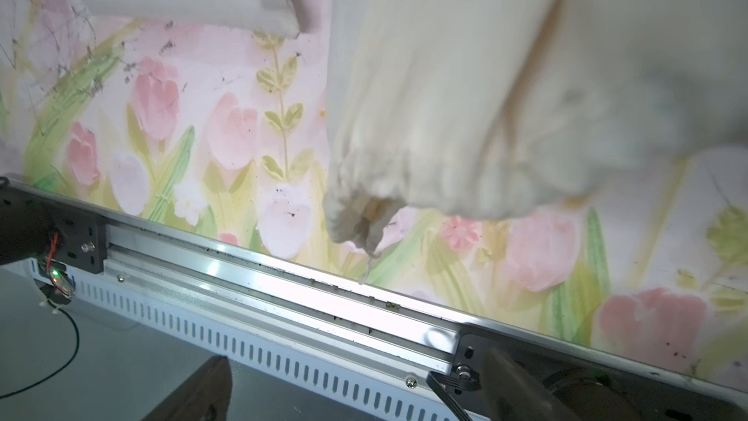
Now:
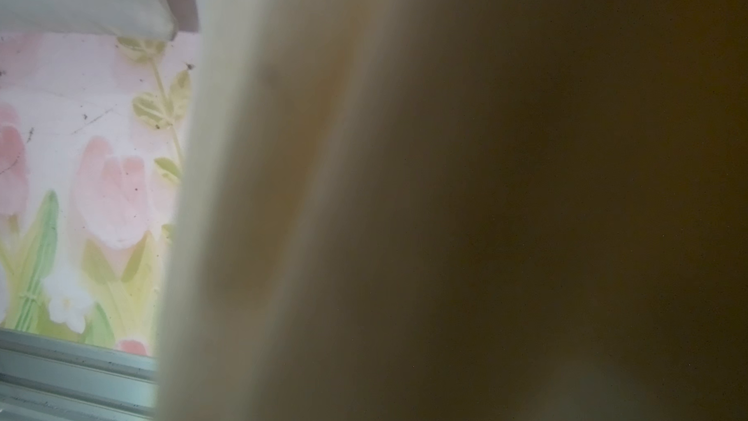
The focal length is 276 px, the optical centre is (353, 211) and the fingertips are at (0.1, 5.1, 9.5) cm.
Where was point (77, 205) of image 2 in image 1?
[207, 137]
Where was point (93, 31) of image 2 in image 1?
[245, 26]
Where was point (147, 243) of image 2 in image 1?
[250, 167]
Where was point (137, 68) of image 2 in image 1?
[263, 52]
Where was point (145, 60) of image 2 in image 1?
[269, 47]
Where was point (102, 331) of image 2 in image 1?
[209, 226]
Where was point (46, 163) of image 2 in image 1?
[191, 107]
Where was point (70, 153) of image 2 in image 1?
[208, 102]
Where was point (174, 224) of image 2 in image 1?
[271, 156]
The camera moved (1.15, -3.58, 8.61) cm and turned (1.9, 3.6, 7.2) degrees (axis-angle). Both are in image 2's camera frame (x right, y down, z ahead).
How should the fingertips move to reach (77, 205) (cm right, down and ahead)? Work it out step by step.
Same point in image 1: (207, 137)
Lens distortion: small
Corrected for the turn = (207, 137) rotated by (-1.9, -3.6, -7.2) degrees = (177, 165)
Shift in x = 177 - 77 = 100 px
Pixels from centre = 177 - 353 = -176 px
Depth = (focal length * move right - pixels from centre * move ahead) / shift = (276 * 1.15 - (-176) * 8.61) / 100 = (317.4 - (-1515.36)) / 100 = 1832.76 / 100 = 18.3 cm
Right of the camera = (x - centre x) * depth / focal length = (77 - 353) * 18.3 / 276 = -18.3 cm
Down from the camera = (y - centre y) * depth / focal length = (205 - 211) * 18.3 / 276 = -0.4 cm
From the fingertips = (right, down, depth) - fingertips = (-18.3, -0.4, 18.3) - (0.1, 5.1, 9.5) = (-18.4, -5.5, 8.8) cm
Between the fingers? no
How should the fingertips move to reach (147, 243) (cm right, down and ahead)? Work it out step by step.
Same point in image 1: (250, 167)
Lens distortion: small
Corrected for the turn = (250, 167) rotated by (-1.9, -3.6, -7.2) degrees = (226, 190)
Shift in x = 226 - 147 = 79 px
Pixels from centre = 226 - 353 = -127 px
Depth = (focal length * move right - pixels from centre * move ahead) / shift = (276 * 1.15 - (-127) * 8.61) / 79 = (317.4 - (-1093.47)) / 79 = 1410.87 / 79 = 17.9 cm
Right of the camera: about -13.4 cm
Down from the camera: about 1.9 cm
From the fingertips = (right, down, depth) - fingertips = (-13.4, 1.9, 17.9) - (0.1, 5.1, 9.5) = (-13.5, -3.2, 8.4) cm
Between the fingers? no
